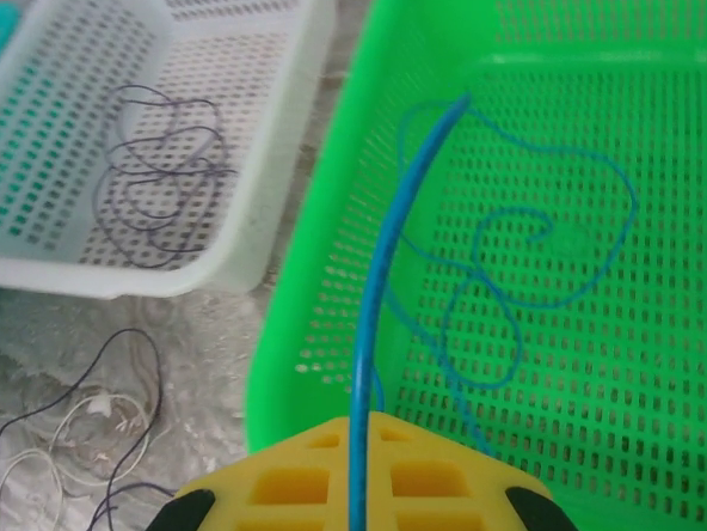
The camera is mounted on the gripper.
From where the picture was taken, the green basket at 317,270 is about 0.23 metres away.
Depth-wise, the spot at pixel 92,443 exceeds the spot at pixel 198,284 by 0.10 metres.
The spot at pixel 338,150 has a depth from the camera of 0.24 metres.
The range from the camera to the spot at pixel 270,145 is 0.26 metres.
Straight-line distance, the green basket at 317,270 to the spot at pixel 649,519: 0.20 metres.
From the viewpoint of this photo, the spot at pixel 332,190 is 0.24 metres away.
